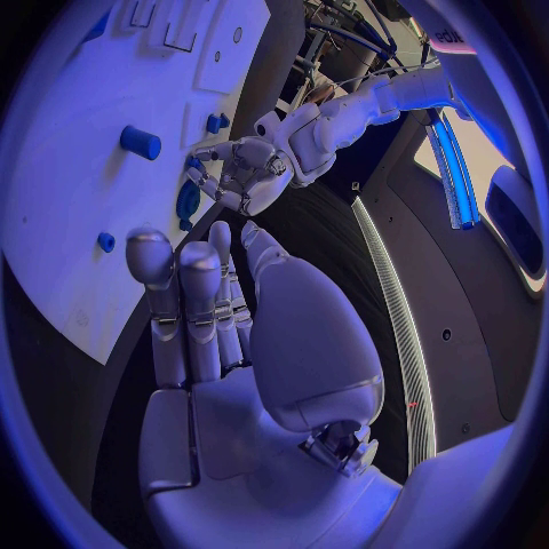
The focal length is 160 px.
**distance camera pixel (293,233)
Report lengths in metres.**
1.25m

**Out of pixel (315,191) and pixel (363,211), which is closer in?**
pixel (315,191)

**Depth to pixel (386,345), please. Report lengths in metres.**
1.11m

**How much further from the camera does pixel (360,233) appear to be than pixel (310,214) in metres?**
0.63m

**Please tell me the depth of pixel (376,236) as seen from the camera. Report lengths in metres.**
2.09m

